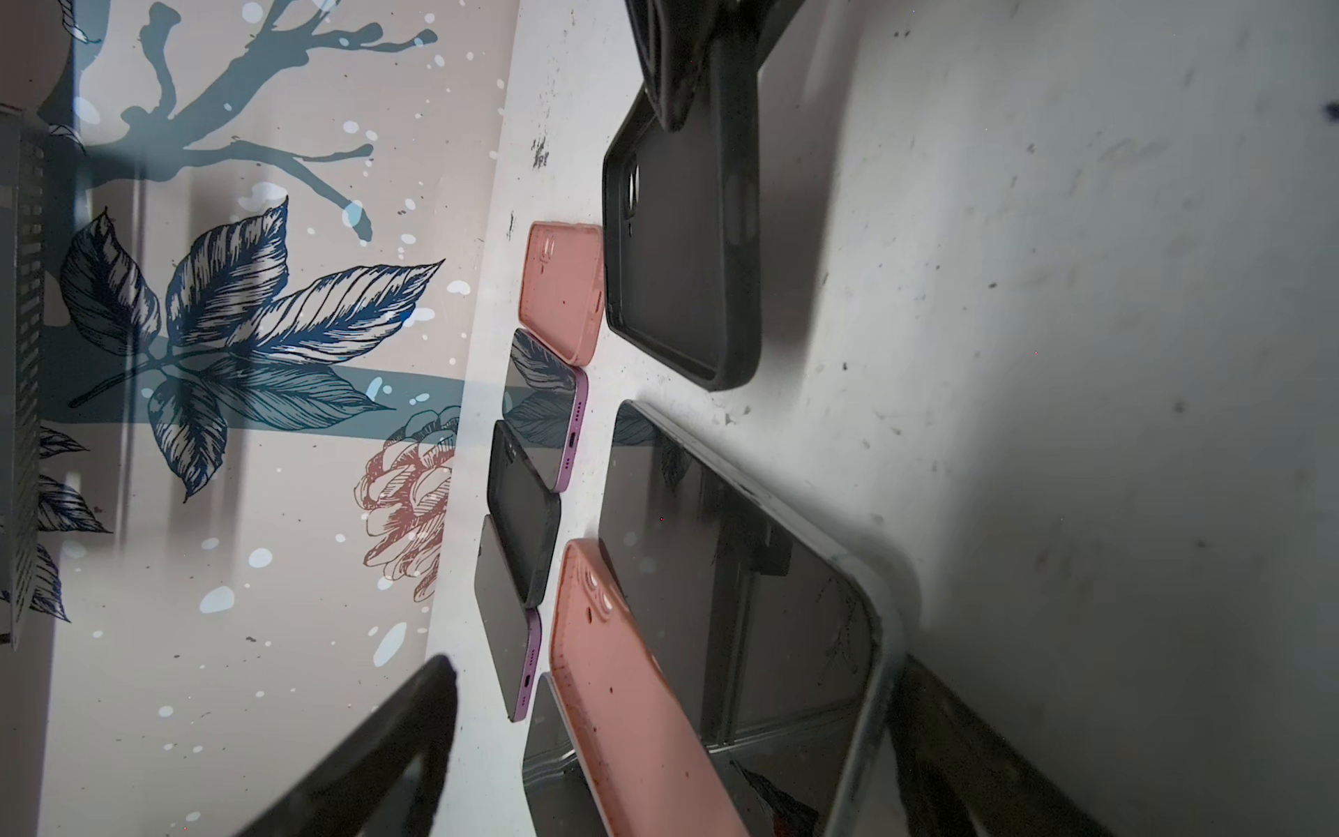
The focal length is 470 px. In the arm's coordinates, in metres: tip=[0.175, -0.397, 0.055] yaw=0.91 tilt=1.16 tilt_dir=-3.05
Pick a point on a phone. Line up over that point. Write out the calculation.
Phone: pixel (731, 579)
Where the gripper would land: (791, 656)
Gap right in the picture ≈ -0.024 m
Gap up in the picture ≈ 0.016 m
Picture right, in the arm's axes = (cos(yaw), sin(yaw)) = (cos(0.91), sin(0.91)) = (0.614, 0.790)
Picture up, in the arm's axes = (-sin(yaw), cos(yaw)) = (-0.790, 0.614)
Move = gap right × picture right + gap up × picture up = -0.024 × (0.614, 0.790) + 0.016 × (-0.790, 0.614) = (-0.027, -0.009) m
New position = tip + move = (0.175, -0.397) + (-0.027, -0.009) = (0.148, -0.406) m
Distance to move = √((-0.027)² + (-0.009)²) = 0.028 m
Already lined up (within 0.02 m)? 0.028 ≥ 0.02, so no
